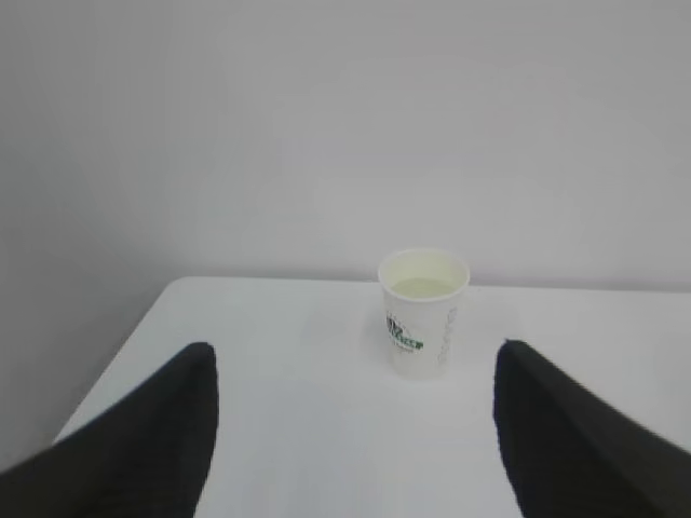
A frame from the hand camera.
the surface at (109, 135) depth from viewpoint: 62.7 cm.
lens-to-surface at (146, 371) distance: 56.4 cm.
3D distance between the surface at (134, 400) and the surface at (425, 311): 39.4 cm.
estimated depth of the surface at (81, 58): 57.5 cm.
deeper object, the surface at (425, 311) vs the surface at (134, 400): The surface at (425, 311).
